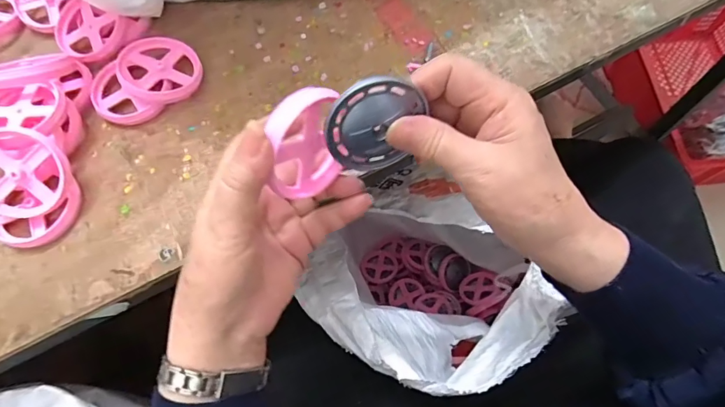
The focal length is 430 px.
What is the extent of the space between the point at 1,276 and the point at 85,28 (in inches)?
8.74

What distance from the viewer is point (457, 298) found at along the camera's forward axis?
72.7 cm

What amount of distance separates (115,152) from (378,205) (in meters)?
0.279

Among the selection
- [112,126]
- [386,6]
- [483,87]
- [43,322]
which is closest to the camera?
[483,87]

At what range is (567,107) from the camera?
3.970ft

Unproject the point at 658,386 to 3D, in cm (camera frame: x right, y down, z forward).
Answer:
(17.1, 10.6, 25.1)

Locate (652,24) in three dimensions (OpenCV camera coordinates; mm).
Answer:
(249, -154, 373)

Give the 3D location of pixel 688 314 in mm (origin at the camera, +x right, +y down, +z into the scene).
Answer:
(185, 63, 247)

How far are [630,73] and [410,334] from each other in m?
0.994

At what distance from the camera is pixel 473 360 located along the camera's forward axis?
373 millimetres

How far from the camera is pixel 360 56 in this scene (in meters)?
0.376

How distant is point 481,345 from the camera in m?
0.379

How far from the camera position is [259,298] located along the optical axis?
247 millimetres

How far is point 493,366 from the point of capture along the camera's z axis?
35.7 cm

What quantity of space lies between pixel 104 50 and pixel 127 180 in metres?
0.130

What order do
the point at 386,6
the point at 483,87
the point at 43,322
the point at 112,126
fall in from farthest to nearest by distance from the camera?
the point at 386,6
the point at 112,126
the point at 43,322
the point at 483,87

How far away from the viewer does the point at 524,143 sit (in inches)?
8.67

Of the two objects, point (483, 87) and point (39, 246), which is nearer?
point (483, 87)

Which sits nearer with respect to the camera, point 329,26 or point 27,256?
point 27,256

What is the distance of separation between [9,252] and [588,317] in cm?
41.8

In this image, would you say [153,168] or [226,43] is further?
[226,43]

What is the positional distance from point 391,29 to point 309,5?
0.266 feet

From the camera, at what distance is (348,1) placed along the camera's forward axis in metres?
0.402
